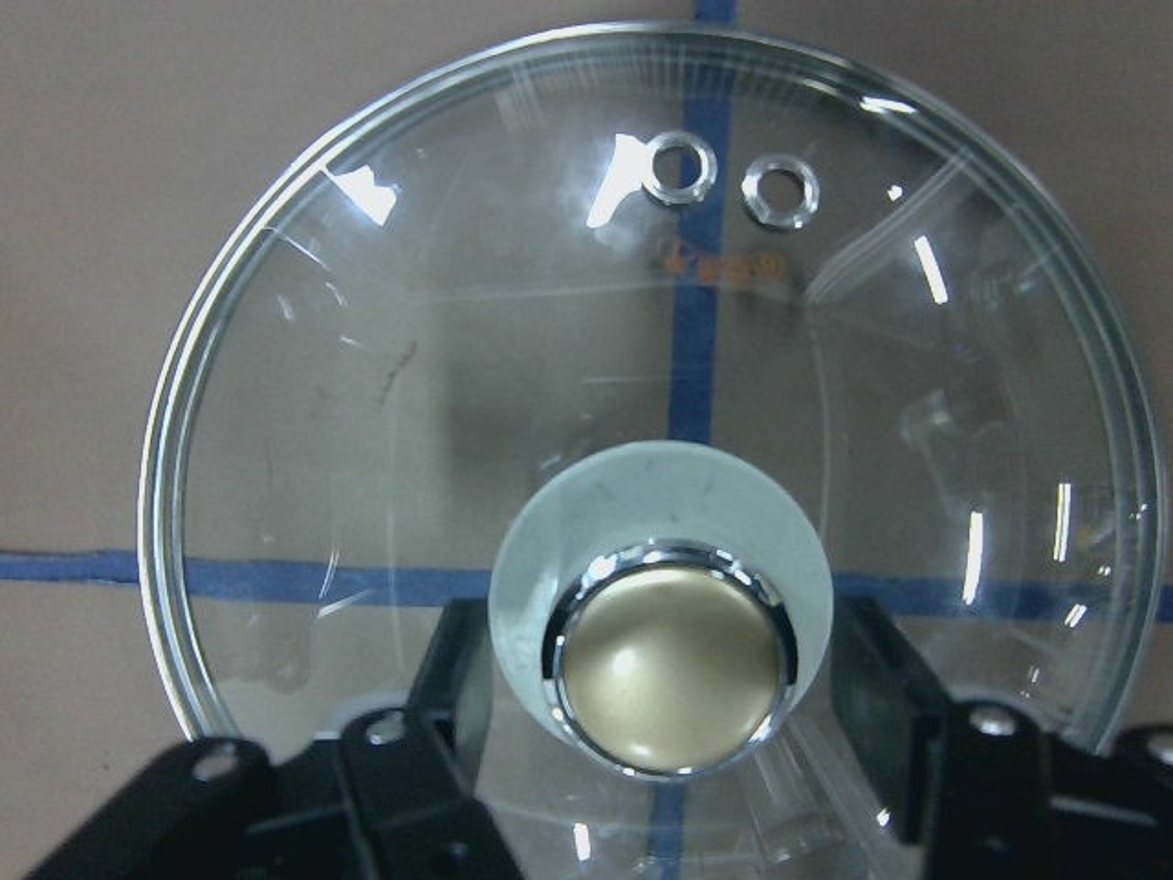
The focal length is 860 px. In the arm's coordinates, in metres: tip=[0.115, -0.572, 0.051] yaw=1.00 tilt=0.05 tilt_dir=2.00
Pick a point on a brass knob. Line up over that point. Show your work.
Brass knob: at (675, 660)
Spot straight below the gripper: (663, 645)
Error right in the image ≈ 0.000 m
Error up in the image ≈ 0.005 m
Image right, in the arm's axes = (cos(yaw), sin(yaw)) = (cos(1.00), sin(1.00)) = (0.540, 0.841)
Image up, in the arm's axes = (-sin(yaw), cos(yaw)) = (-0.841, 0.540)
Move = error right × image right + error up × image up = 0.000 × (0.540, 0.841) + 0.005 × (-0.841, 0.540) = (-0.004, 0.003) m
New position = tip + move = (0.115, -0.572) + (-0.004, 0.003) = (0.111, -0.569) m
Length of the move = √((-0.004)² + 0.003²) = 0.005 m
Already lined up (within 0.02 m)? 0.005 < 0.02, so yes
